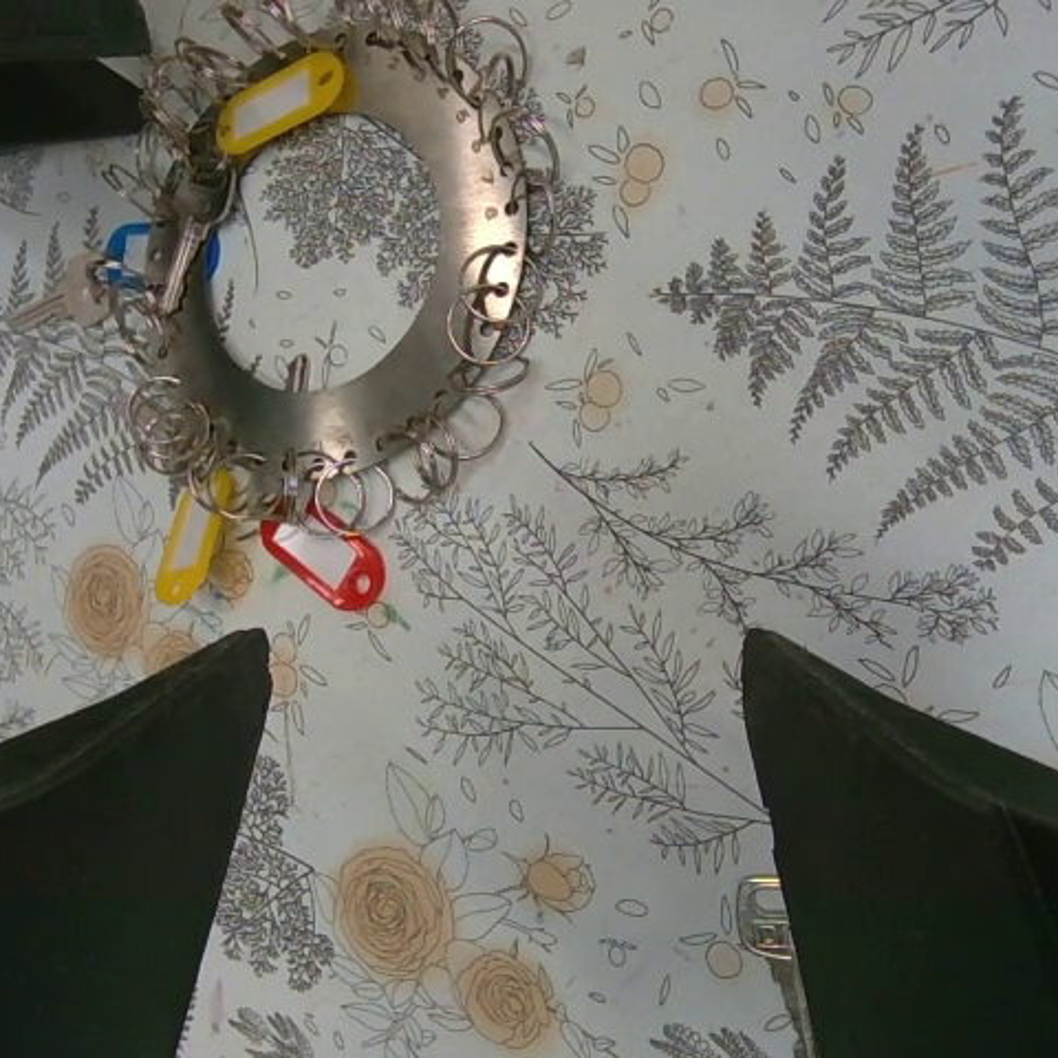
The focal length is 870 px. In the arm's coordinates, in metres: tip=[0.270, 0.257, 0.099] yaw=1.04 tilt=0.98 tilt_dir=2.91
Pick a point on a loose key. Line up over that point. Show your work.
Loose key: pixel (768, 922)
Spot straight below the gripper: (638, 624)
Error right in the picture ≈ 0.032 m
Error up in the picture ≈ -0.073 m
Picture right, in the arm's axes = (cos(yaw), sin(yaw)) = (cos(1.04), sin(1.04)) = (0.506, 0.862)
Picture up, in the arm's axes = (-sin(yaw), cos(yaw)) = (-0.862, 0.506)
Move = error right × picture right + error up × picture up = 0.032 × (0.506, 0.862) + (-0.073) × (-0.862, 0.506) = (0.079, -0.009) m
Target = tip + move = (0.270, 0.257) + (0.079, -0.009) = (0.349, 0.248) m
Length of the move = √(0.079² + (-0.009)²) = 0.080 m
Lined up to begin with (within 0.02 m)? 0.080 ≥ 0.02, so no
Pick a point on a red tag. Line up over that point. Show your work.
Red tag: pixel (327, 563)
Spot straight below the gripper: (638, 624)
Error right in the picture ≈ -0.097 m
Error up in the picture ≈ 0.017 m
Picture right, in the arm's axes = (cos(yaw), sin(yaw)) = (cos(1.04), sin(1.04)) = (0.506, 0.862)
Picture up, in the arm's axes = (-sin(yaw), cos(yaw)) = (-0.862, 0.506)
Move = error right × picture right + error up × picture up = -0.097 × (0.506, 0.862) + 0.017 × (-0.862, 0.506) = (-0.064, -0.075) m
Target = tip + move = (0.270, 0.257) + (-0.064, -0.075) = (0.206, 0.182) m
Length of the move = √((-0.064)² + (-0.075)²) = 0.099 m
Lined up to begin with (within 0.02 m)? 0.099 ≥ 0.02, so no
